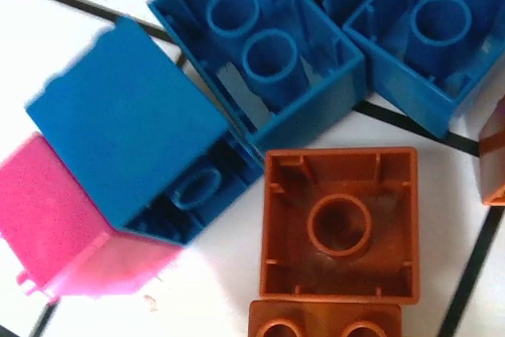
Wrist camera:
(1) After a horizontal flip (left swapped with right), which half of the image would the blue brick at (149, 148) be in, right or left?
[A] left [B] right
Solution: [B]
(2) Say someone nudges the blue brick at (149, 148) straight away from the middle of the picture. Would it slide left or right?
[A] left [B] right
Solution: [A]
